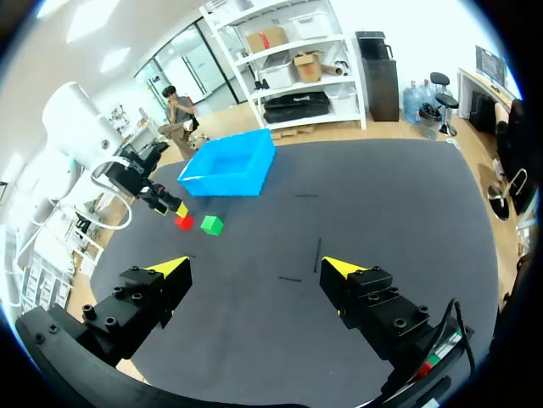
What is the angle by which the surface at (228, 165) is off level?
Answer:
4°
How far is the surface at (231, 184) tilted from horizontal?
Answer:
86°
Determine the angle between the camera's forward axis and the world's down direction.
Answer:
44°
